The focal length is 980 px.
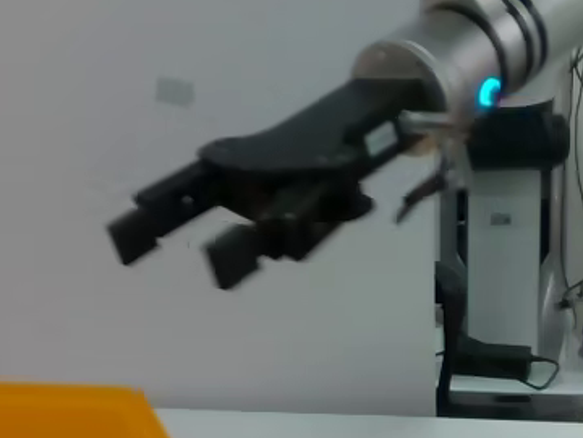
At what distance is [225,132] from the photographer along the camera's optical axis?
0.791 meters

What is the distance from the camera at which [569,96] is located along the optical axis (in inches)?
92.45

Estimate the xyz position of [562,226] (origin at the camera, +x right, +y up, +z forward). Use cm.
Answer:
(65.8, -1.9, 246.1)

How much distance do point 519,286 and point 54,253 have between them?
1853 mm

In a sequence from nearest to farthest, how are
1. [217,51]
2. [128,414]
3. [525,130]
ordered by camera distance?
[128,414] < [217,51] < [525,130]

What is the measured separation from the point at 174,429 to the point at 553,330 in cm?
184.1

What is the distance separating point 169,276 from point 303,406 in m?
0.155

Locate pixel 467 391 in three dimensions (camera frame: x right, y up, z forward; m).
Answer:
(0.417, -0.412, 2.373)

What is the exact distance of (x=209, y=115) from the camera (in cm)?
78.9

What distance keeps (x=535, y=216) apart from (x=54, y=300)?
1.821 metres

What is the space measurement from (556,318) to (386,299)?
5.757 ft

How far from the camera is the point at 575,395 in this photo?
2351mm

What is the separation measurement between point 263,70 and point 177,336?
0.758 ft

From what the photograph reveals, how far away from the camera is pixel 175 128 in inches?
31.25

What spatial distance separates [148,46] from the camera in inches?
30.89

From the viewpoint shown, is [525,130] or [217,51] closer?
[217,51]

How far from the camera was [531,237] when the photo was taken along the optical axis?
2.473 m

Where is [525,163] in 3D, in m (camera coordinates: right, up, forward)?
(0.549, 0.131, 2.378)

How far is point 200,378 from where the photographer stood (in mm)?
823

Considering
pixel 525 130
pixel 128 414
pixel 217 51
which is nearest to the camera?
pixel 128 414

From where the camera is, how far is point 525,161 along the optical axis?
2.373 meters

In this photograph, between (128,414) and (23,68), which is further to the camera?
(23,68)

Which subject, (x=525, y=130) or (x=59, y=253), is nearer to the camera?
(x=59, y=253)
